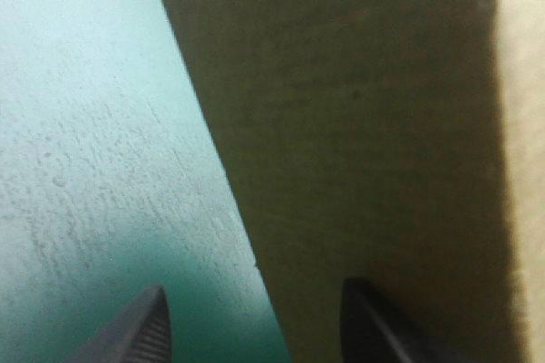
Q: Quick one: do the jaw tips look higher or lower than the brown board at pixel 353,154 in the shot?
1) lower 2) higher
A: 1) lower
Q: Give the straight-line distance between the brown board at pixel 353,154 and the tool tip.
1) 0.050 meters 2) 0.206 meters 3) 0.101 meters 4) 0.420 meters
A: 1) 0.050 meters
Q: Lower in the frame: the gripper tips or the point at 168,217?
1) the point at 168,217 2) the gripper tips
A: 2) the gripper tips
